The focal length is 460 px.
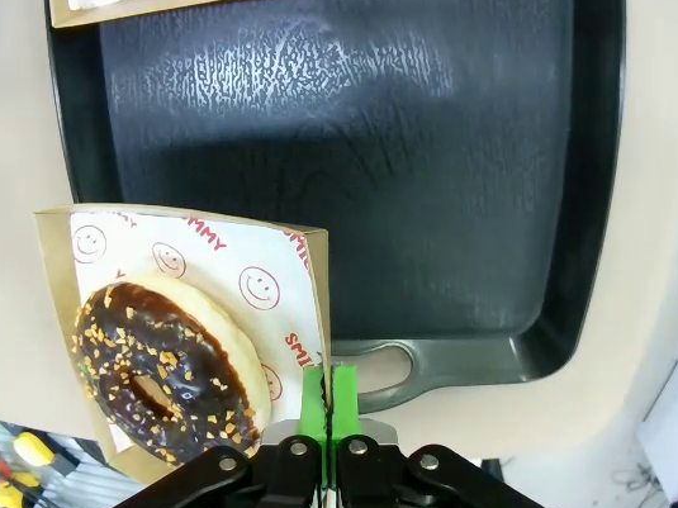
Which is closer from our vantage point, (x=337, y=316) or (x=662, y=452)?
(x=337, y=316)

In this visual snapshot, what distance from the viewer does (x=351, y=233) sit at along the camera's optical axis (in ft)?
0.830

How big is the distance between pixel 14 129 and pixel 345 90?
0.689 ft

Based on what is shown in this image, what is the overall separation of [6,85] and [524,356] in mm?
373

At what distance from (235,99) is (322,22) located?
0.059 m

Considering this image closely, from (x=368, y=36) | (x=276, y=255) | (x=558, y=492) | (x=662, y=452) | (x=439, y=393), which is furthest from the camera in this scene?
(x=558, y=492)

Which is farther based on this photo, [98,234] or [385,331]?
[385,331]

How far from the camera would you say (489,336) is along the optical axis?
11.08 inches

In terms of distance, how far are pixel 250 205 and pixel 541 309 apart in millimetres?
188

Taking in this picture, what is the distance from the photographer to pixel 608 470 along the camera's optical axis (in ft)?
5.271

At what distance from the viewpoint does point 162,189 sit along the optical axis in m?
0.244

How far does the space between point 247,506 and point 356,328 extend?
0.631 ft

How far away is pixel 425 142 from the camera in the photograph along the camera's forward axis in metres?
0.229

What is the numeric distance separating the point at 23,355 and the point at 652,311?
0.494m

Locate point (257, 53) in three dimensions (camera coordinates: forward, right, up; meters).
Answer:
(0.211, -0.039, 0.100)

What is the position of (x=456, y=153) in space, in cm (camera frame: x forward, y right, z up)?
(23.2, 6.2, 5.2)

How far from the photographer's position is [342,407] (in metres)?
0.120

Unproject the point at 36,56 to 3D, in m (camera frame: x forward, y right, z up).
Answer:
(0.215, -0.180, 0.121)

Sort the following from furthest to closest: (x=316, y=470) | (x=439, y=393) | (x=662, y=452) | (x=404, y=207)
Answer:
(x=662, y=452), (x=439, y=393), (x=404, y=207), (x=316, y=470)

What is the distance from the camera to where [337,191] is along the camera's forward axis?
0.795 ft

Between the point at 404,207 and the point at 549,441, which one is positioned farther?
the point at 549,441

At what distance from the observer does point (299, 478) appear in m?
0.089

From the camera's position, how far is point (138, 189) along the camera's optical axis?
244 mm
